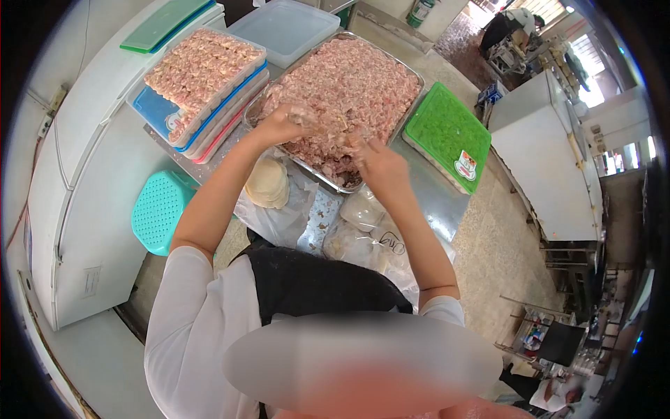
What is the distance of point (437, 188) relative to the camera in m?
0.57

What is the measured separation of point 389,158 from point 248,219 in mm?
351

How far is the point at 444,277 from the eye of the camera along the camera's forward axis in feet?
1.13

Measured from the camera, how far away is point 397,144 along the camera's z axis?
22.41 inches

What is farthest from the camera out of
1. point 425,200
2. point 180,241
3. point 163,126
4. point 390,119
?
point 425,200

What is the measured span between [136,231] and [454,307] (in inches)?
42.57

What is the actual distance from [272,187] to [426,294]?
0.38 m

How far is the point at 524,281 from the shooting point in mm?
1634

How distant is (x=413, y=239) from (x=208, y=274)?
0.31m

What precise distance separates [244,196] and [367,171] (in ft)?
1.03

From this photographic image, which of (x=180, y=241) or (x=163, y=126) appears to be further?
(x=163, y=126)

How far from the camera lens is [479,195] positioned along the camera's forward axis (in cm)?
154.3

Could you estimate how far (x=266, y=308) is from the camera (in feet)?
0.65

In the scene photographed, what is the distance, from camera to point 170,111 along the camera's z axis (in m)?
0.35

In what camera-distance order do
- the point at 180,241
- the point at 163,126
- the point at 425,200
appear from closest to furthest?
1. the point at 180,241
2. the point at 163,126
3. the point at 425,200

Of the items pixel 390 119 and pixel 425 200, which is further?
pixel 425 200

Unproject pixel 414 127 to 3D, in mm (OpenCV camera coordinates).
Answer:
(233, -243, 551)

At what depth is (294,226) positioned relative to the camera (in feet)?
1.64

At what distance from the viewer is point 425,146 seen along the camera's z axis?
1.809 ft

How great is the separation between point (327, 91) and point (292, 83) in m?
0.09

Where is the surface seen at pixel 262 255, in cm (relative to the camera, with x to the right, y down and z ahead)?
(-9.3, 5.7, 26.8)

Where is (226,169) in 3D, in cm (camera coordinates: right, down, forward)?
(-15.5, -6.3, 28.3)
